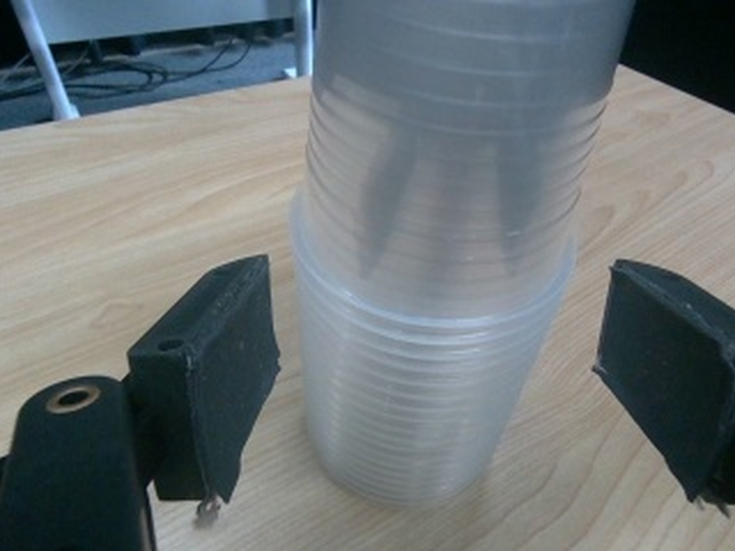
Give me the range from the camera to point (x=364, y=345).
(A) 20.9 inches
(B) 7.4 inches
(C) 4.4 inches
(D) 12.4 inches
Answer: C
Is point (x=481, y=28) nearer than 4.1 inches to the camera or not?
(A) Yes
(B) No
Answer: A
Compare the depth of point (x=132, y=425) and point (x=292, y=97). Which is farther?
(A) point (x=132, y=425)
(B) point (x=292, y=97)
Answer: B
Quick one: depth of point (x=614, y=407)?
(A) 14.1 inches
(B) 7.6 inches
(C) 25.9 inches
(D) 47.6 inches
Answer: B
What's the distance from my viewpoint to point (x=178, y=138)?
(A) 22.4 inches
(B) 13.0 inches
Answer: B
